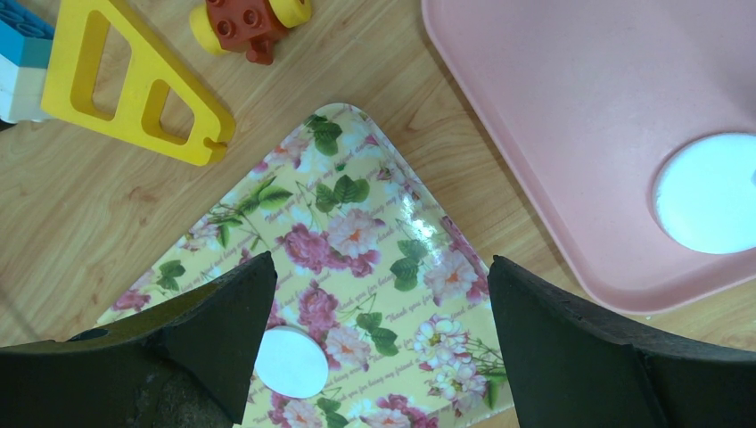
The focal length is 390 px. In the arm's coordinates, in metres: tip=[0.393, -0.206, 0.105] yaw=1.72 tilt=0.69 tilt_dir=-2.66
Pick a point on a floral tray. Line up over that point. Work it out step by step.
Floral tray: at (382, 289)
Spot straight below the gripper: (418, 212)
Gap right in the image ≈ -0.022 m
Gap up in the image ≈ -0.052 m
Image right, in the arm's axes = (cos(yaw), sin(yaw)) = (cos(1.72), sin(1.72)) = (-0.149, 0.989)
Image up, in the arm's axes = (-sin(yaw), cos(yaw)) = (-0.989, -0.149)
Move = gap right * image right + gap up * image up = -0.022 * (-0.149, 0.989) + (-0.052) * (-0.989, -0.149) = (0.055, -0.014) m
Target = tip + move = (0.393, -0.206) + (0.055, -0.014) = (0.448, -0.220) m
Distance to move = sqrt(0.055^2 + (-0.014)^2) = 0.057 m
Already lined up (within 0.02 m)? 0.057 >= 0.02, so no
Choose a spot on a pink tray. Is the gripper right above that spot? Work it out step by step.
Pink tray: at (602, 80)
Spot straight below the gripper: (418, 212)
Gap right in the image ≈ 0.090 m
Gap up in the image ≈ 0.074 m
Image right, in the arm's axes = (cos(yaw), sin(yaw)) = (cos(1.72), sin(1.72)) = (-0.149, 0.989)
Image up, in the arm's axes = (-sin(yaw), cos(yaw)) = (-0.989, -0.149)
Move = gap right * image right + gap up * image up = 0.090 * (-0.149, 0.989) + 0.074 * (-0.989, -0.149) = (-0.087, 0.078) m
Target = tip + move = (0.393, -0.206) + (-0.087, 0.078) = (0.306, -0.128) m
Distance to move = sqrt((-0.087)^2 + 0.078^2) = 0.117 m
Lined up (within 0.02 m)? 0.117 >= 0.02, so no
